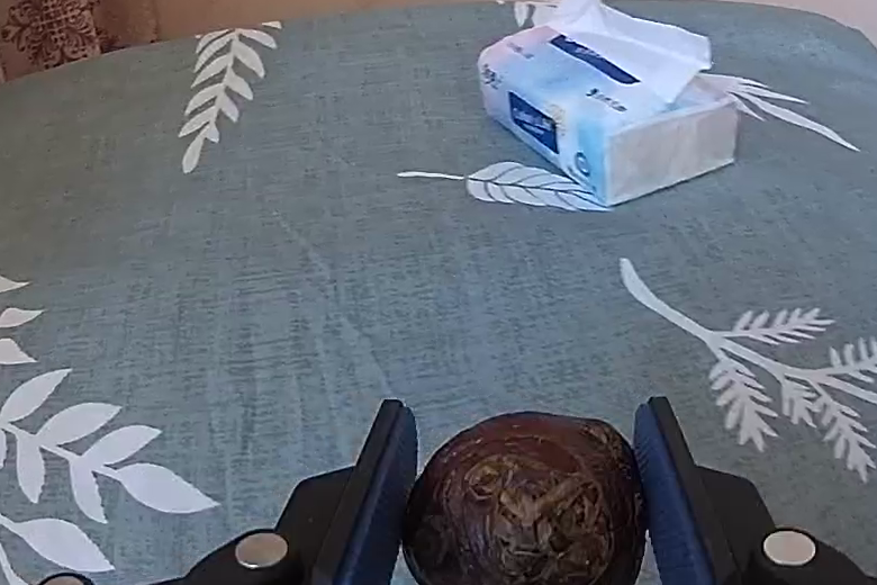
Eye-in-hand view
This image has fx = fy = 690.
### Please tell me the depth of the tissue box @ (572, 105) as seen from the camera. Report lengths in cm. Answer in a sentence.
Measured from the camera, the tissue box @ (572, 105) is 34.2 centimeters away.

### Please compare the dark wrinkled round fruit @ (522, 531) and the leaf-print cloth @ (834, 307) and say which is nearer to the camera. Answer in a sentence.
Measured from the camera, the closer of the dark wrinkled round fruit @ (522, 531) and the leaf-print cloth @ (834, 307) is the dark wrinkled round fruit.

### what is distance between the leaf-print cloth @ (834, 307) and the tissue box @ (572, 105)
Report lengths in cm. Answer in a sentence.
A straight line from the leaf-print cloth @ (834, 307) to the tissue box @ (572, 105) would be 16.0 centimeters long.

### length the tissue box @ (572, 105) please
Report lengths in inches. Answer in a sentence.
The overall length of the tissue box @ (572, 105) works out to 5.7 inches.

